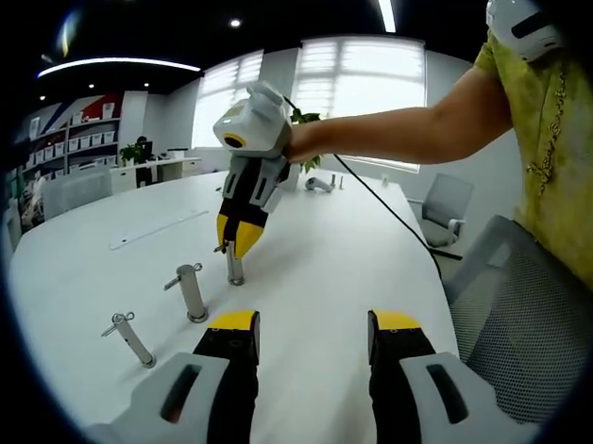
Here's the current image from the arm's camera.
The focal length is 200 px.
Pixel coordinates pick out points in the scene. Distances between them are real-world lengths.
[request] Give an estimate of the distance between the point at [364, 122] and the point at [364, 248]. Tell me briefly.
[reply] approx 10.0 inches
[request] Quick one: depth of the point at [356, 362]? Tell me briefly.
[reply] About 5.9 inches.
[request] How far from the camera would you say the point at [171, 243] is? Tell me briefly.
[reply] About 13.0 inches from the camera.
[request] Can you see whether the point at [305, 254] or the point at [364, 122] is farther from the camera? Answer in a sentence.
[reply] I think the point at [305, 254].
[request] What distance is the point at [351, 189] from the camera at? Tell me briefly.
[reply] Somewhere near 41.2 inches.
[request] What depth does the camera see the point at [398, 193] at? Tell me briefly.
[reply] About 44.3 inches.
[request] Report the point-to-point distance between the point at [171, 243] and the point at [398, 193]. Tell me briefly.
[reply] About 47.6 inches.
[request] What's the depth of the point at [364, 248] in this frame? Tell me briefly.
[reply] 15.2 inches.
